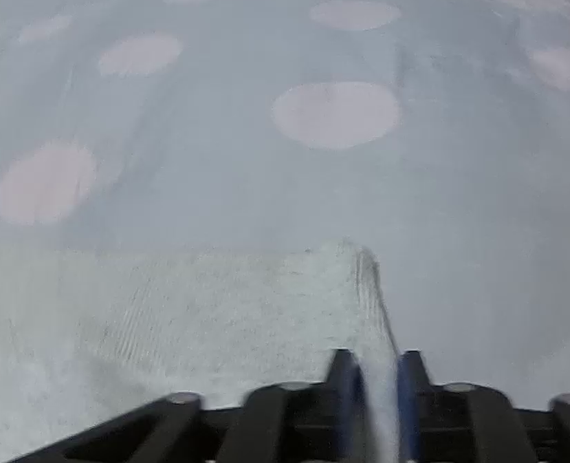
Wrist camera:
Q1. Need depth of the spot at pixel (248, 358) from the camera. Reply in plain English.
A1. I'd say 15.1 centimeters.

Q2. Need depth of the spot at pixel (518, 126) from the camera. Reply in plain English.
A2. About 24.2 centimeters.

Q3. Which of the two, the spot at pixel (3, 116) or the spot at pixel (368, 241), is further from the camera? Reply in plain English.
A3. The spot at pixel (3, 116) is the farther one.

Q4. So is the spot at pixel (567, 18) further from the camera than 69 centimeters, would you say?
A4. No

Q5. Can you tell me which is farther away, the spot at pixel (302, 228) or the spot at pixel (280, 19)? Reply in plain English.
A5. I'd go with the spot at pixel (280, 19).

Q6. I want to know how far the spot at pixel (368, 241) is from the spot at pixel (248, 358). Reply in plain English.
A6. That's roughly 7.2 centimeters.

Q7. I'd like to know the distance between the spot at pixel (3, 116) and the spot at pixel (518, 126). Reply in plain English.
A7. Approximately 32.8 centimeters.

Q8. Using depth, how far is the spot at pixel (567, 18) from the spot at pixel (302, 228)? Reply in plain English.
A8. Somewhere around 30.7 centimeters.

